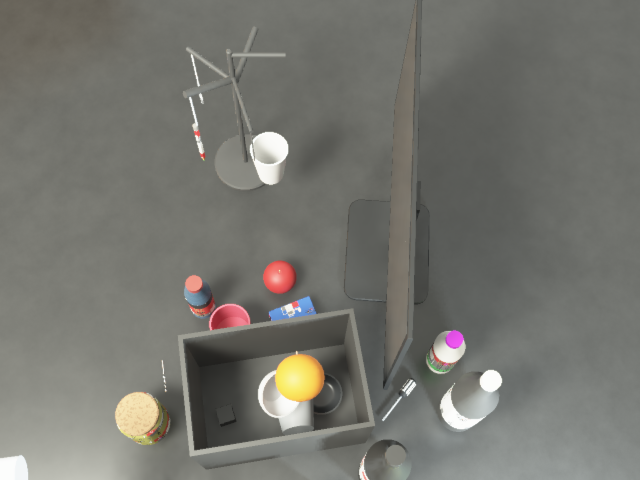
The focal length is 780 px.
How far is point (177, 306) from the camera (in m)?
1.563
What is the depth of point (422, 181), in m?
1.674
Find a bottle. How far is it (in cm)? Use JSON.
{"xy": [385, 462], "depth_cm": 119.9}
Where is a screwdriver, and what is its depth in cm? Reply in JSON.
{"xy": [403, 393], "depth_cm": 149.0}
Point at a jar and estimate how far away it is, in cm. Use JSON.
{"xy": [142, 418], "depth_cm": 136.4}
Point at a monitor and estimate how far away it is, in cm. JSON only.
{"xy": [375, 223], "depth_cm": 162.5}
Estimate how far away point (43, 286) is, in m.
1.573
